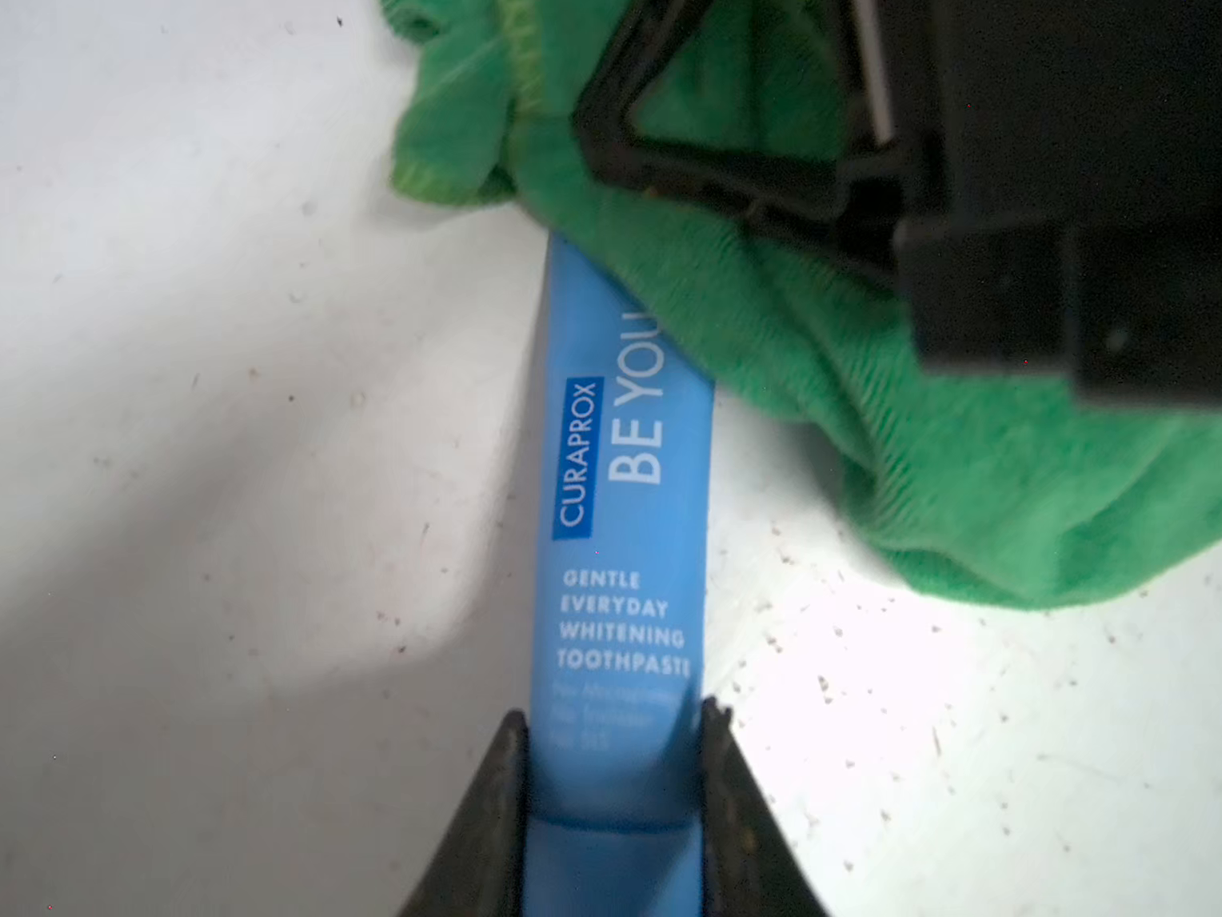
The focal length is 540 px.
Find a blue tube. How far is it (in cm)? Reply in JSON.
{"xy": [613, 831], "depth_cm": 8.4}
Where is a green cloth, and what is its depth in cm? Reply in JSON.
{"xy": [1029, 502], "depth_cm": 8.8}
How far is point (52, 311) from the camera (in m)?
0.123
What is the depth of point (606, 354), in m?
0.105
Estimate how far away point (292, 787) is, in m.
0.108
